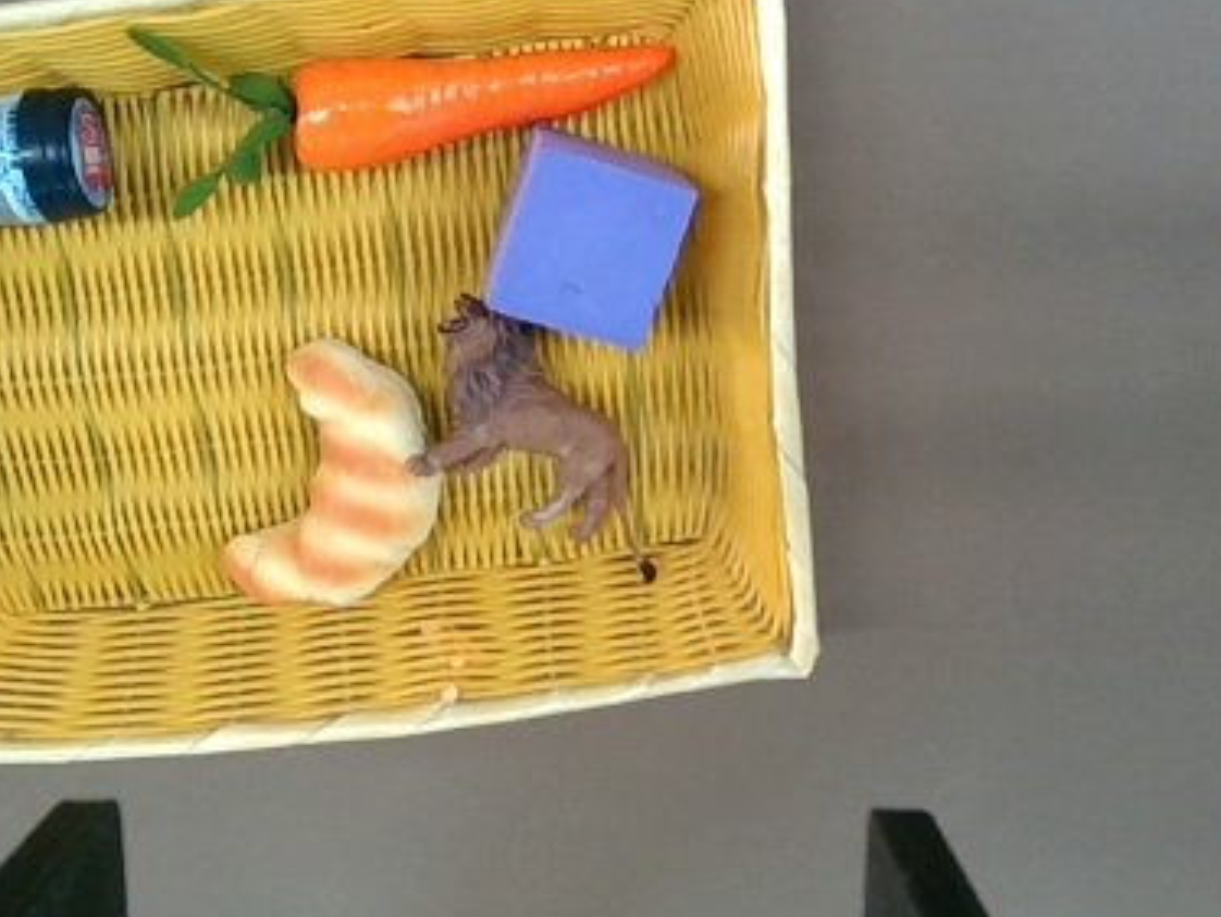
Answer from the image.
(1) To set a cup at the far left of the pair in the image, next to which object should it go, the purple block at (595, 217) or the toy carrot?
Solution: The toy carrot.
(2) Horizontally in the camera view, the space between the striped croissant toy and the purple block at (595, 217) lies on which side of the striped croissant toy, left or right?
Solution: Right.
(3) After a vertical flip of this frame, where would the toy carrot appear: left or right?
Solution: Left.
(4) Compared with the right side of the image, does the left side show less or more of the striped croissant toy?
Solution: More.
